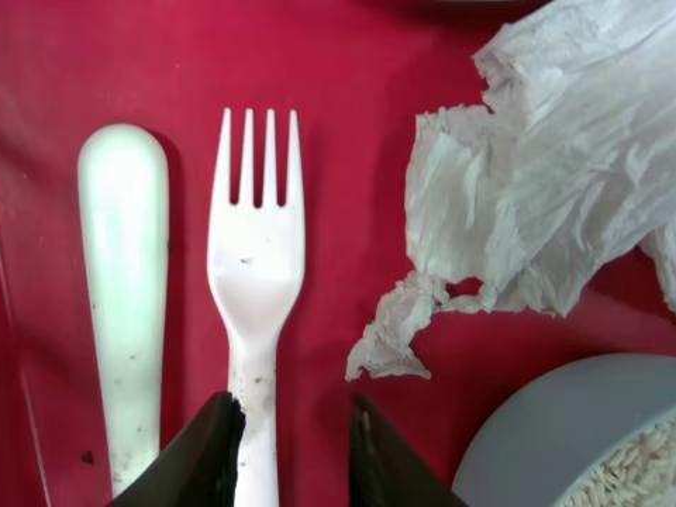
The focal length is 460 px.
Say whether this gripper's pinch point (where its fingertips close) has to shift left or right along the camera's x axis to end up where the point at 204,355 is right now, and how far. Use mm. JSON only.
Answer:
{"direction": "left", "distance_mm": 27}

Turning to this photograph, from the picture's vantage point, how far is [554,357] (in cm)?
14.0

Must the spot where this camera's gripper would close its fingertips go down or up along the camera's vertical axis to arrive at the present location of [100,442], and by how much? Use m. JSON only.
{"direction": "down", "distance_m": 0.018}

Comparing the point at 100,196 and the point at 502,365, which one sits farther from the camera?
the point at 502,365

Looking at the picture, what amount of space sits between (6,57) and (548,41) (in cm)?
12.8

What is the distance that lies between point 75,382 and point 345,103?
0.105 m

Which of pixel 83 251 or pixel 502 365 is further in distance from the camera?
pixel 502 365

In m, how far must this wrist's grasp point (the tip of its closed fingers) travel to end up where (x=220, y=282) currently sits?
0.041

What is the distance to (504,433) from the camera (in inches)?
4.82

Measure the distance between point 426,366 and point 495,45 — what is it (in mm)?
85

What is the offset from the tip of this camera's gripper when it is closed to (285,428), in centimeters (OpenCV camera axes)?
(-0.5, 1.6, 3.4)

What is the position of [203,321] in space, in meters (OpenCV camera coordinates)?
(-0.037, 0.019, 0.121)

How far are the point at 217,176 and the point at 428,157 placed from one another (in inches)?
2.12

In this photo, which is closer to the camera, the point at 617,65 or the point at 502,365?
the point at 617,65

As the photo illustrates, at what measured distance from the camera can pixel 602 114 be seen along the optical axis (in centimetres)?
10.6

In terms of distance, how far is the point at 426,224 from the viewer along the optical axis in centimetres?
11.8

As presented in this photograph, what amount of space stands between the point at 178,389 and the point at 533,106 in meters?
0.113

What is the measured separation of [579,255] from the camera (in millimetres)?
115

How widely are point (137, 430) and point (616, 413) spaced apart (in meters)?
0.108

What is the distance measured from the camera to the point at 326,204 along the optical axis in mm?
124

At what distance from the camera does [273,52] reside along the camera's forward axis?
0.117 m

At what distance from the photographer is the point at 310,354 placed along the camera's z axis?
0.127m

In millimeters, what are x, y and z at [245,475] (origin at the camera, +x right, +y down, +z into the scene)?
(-25, 61, 123)

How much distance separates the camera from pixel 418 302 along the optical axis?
4.69 inches

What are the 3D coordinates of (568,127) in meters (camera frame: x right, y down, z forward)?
(0.051, -0.028, 0.107)
